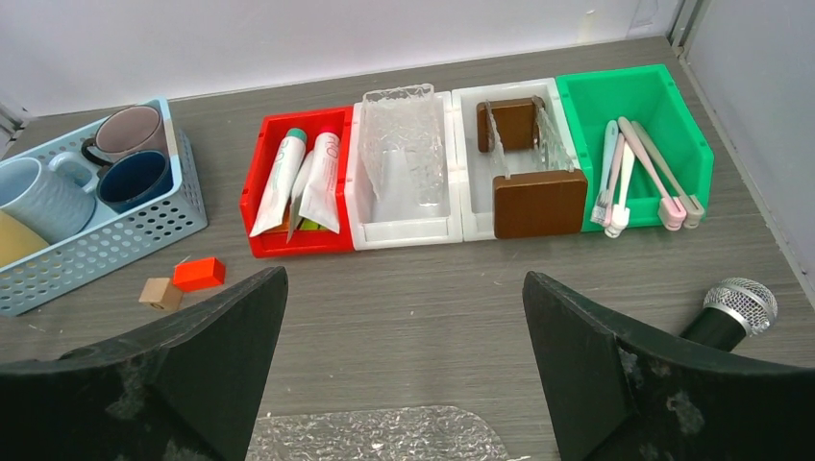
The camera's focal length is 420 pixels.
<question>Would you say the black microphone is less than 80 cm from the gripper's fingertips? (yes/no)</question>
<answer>yes</answer>
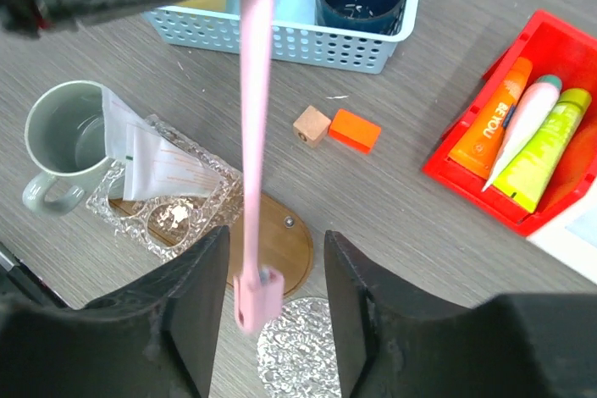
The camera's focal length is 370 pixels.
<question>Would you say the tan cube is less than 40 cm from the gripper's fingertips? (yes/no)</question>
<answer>yes</answer>
